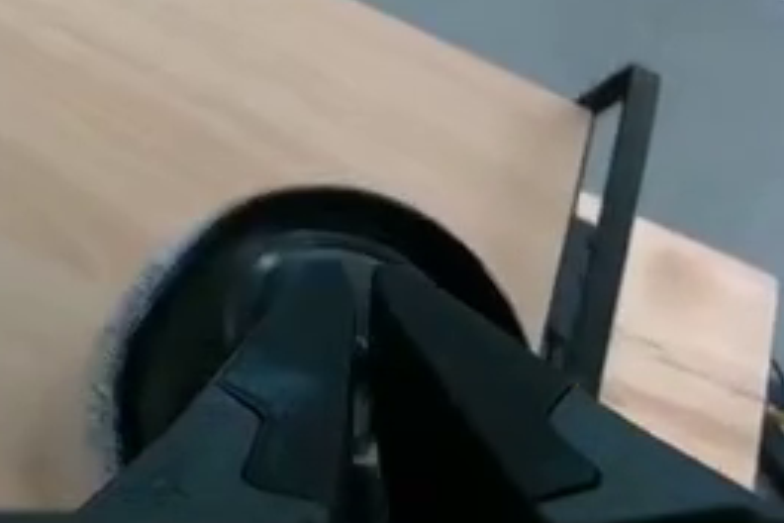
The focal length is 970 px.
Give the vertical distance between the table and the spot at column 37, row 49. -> 0.0 centimeters
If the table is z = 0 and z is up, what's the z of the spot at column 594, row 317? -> 3.5 centimeters
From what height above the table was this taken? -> 27.3 centimeters
